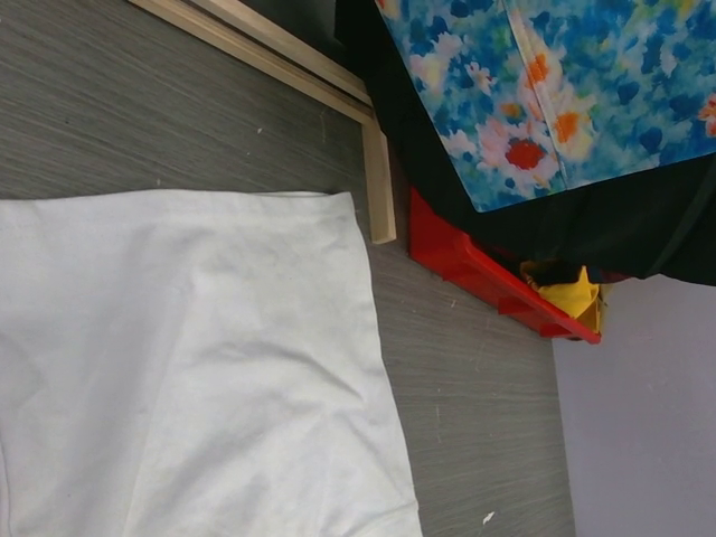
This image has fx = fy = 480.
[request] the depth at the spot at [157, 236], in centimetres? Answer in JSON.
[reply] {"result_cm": 27.3}
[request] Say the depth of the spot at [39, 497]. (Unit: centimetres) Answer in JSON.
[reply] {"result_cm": 24.0}
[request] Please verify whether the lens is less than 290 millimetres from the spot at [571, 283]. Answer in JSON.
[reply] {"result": false}
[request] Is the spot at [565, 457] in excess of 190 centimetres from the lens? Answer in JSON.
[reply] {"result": false}
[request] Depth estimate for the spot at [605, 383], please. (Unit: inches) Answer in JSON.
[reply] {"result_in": 31.9}
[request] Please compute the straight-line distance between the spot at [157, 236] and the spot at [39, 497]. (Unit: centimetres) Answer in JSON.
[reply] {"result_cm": 14.9}
